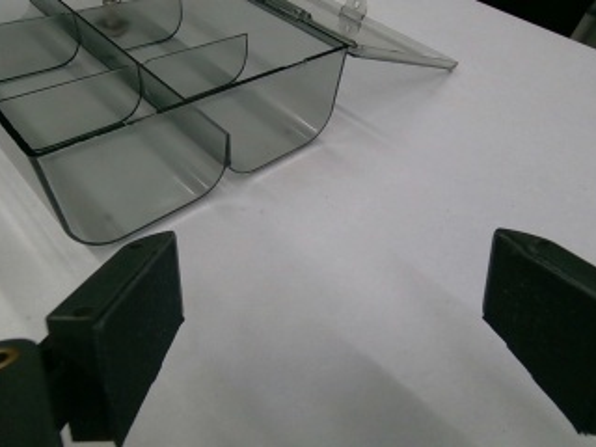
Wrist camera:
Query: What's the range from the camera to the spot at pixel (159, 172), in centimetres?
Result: The depth is 13.2cm.
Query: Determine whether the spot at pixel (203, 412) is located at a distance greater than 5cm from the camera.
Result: Yes.
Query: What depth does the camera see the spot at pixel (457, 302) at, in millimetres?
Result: 142mm.
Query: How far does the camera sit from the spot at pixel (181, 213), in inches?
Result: Roughly 6.0in from the viewpoint.
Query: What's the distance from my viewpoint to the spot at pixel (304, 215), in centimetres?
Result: 16.0cm, roughly.
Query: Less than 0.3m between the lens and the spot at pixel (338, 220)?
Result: Yes.
